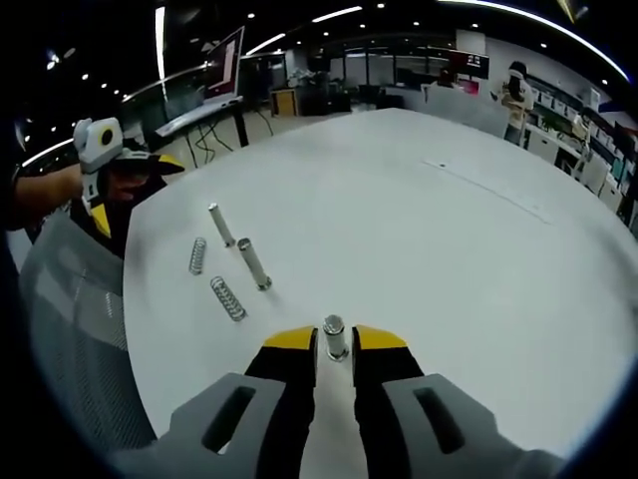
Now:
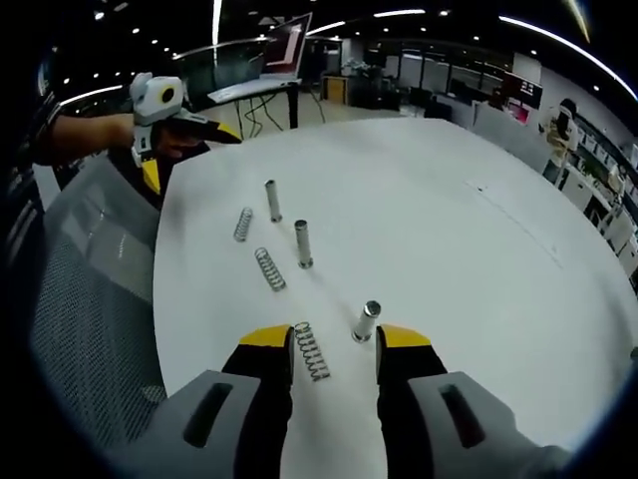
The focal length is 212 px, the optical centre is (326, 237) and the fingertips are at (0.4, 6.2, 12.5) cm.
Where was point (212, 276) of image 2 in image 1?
[176, 316]
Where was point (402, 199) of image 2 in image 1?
[359, 193]
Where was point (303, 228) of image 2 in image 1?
[247, 246]
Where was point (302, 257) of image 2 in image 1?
[258, 279]
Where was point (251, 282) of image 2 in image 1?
[213, 315]
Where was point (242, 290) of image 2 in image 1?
[205, 326]
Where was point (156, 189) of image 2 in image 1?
[107, 233]
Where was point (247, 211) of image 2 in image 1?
[200, 241]
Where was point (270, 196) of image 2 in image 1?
[218, 221]
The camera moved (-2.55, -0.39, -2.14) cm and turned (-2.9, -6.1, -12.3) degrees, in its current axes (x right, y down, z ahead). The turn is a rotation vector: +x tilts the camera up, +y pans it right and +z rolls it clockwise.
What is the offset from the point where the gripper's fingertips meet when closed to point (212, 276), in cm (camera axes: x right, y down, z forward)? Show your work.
Same point in image 1: (176, 316)
Lens distortion: too large to triangulate
Depth ≈ 21.3 cm
Right of the camera ≈ -13.0 cm
Down from the camera ≈ 4.5 cm
From the fingertips = (right, down, depth) - fingertips = (-13.0, 4.5, 21.3) - (0.4, 6.2, 12.5) = (-13.4, -1.7, 8.8) cm
Between the fingers? no
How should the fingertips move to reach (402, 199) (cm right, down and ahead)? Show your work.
Same point in image 1: (359, 193)
Lens distortion: small
Corrected for the turn = (359, 193) rotated by (2.9, 6.1, 12.3) degrees = (393, 191)
Disparity in x = 393 - 402 = -9 px, too small to triangulate
Depth ≈ 32.1 cm
Right of the camera ≈ 12.1 cm
Down from the camera ≈ -6.2 cm
From the fingertips = (right, down, depth) - fingertips = (12.1, -6.2, 32.1) - (0.4, 6.2, 12.5) = (11.7, -12.4, 19.6) cm
Between the fingers? no
